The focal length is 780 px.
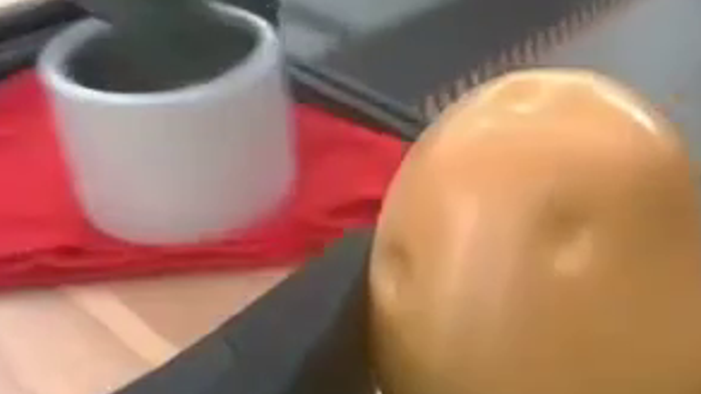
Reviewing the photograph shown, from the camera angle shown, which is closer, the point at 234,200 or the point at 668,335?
the point at 668,335

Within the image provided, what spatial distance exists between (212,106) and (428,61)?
79.41 inches

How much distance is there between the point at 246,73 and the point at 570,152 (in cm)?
27.2

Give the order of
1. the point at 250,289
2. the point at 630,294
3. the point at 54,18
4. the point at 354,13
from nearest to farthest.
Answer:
the point at 630,294 → the point at 250,289 → the point at 54,18 → the point at 354,13

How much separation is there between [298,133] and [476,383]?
34.1 centimetres

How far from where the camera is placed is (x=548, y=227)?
7.8cm

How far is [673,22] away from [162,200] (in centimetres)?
244.1

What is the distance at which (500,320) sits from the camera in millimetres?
80

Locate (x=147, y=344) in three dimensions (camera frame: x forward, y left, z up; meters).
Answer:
(0.323, 0.077, -0.057)

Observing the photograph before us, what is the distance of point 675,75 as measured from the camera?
2.15m

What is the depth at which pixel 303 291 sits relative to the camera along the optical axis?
84 millimetres

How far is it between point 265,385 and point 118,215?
0.31 meters

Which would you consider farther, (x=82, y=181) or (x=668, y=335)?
(x=82, y=181)

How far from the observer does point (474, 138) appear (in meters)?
0.09

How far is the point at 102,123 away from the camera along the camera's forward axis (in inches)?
13.31

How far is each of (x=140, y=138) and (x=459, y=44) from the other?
2125 mm

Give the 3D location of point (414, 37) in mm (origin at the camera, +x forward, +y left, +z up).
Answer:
(2418, -203, 500)

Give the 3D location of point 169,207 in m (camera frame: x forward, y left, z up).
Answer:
(0.353, 0.076, -0.004)

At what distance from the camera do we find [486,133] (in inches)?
3.42

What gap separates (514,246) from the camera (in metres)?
0.08

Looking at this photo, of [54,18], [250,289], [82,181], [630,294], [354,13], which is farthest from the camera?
[354,13]

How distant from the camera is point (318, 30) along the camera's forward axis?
2.50 meters

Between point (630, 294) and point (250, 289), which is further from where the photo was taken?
point (250, 289)
